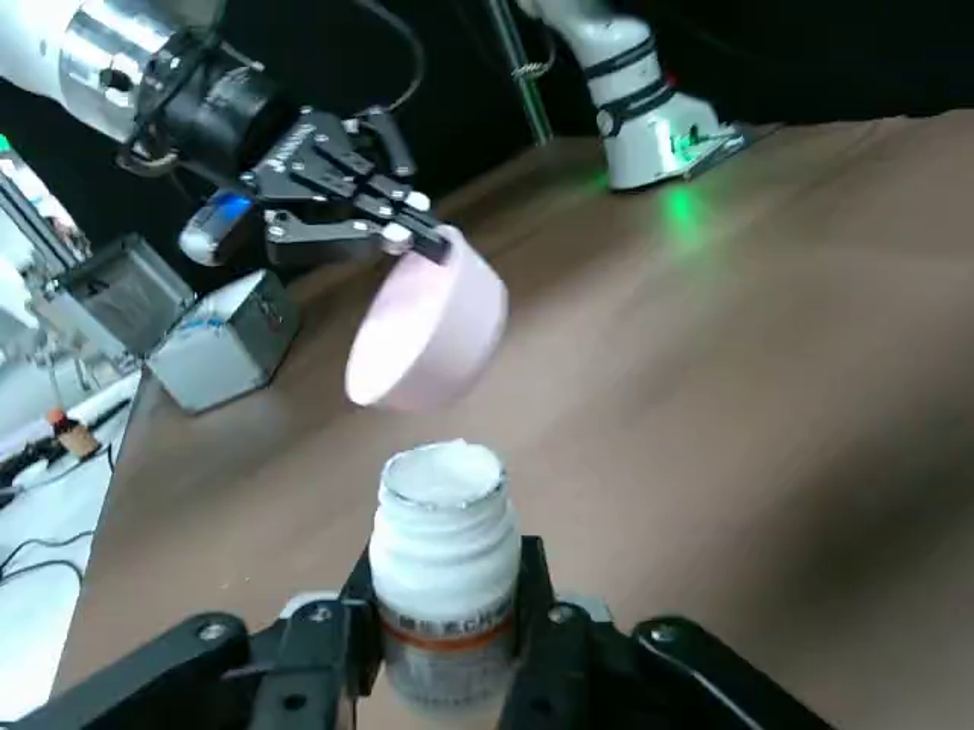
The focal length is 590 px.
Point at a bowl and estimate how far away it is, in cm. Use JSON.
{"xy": [429, 326], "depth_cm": 30.3}
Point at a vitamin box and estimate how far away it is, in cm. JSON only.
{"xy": [445, 564], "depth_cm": 11.8}
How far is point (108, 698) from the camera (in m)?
0.086
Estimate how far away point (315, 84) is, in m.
1.368
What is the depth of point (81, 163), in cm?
120.1
